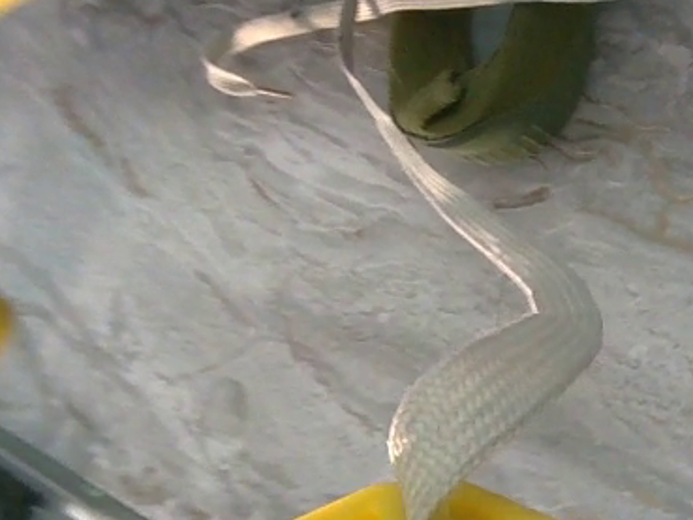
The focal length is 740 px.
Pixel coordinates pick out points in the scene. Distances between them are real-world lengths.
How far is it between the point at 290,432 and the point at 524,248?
14.3 centimetres

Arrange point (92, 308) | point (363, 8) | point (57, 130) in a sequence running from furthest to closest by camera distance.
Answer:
point (57, 130), point (92, 308), point (363, 8)

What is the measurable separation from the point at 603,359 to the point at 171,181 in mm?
248

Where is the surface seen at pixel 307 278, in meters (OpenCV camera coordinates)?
(-0.018, 0.008, 0.339)

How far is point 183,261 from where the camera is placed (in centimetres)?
39.1

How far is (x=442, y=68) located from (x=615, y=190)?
0.075 metres

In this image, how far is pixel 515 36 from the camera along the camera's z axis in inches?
8.81

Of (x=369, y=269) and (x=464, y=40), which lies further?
(x=369, y=269)

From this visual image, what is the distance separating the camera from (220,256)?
0.375 m

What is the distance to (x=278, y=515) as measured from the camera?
0.343 meters

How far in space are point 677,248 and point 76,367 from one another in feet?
1.129

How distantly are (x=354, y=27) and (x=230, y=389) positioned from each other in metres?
0.182

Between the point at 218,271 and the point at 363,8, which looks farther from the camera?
the point at 218,271

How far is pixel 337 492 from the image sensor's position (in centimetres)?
32.3

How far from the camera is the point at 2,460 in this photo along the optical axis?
1.597 feet

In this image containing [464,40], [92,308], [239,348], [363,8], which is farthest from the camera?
[92,308]

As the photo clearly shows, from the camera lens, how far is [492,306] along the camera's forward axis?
281mm

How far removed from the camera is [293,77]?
0.350m

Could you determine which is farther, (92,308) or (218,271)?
(92,308)

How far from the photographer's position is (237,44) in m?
0.374

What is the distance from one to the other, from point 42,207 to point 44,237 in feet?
0.064

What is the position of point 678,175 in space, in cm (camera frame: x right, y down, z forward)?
(11.3, -2.9, 24.1)

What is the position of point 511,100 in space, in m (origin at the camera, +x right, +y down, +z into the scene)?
(0.053, -0.051, 0.231)
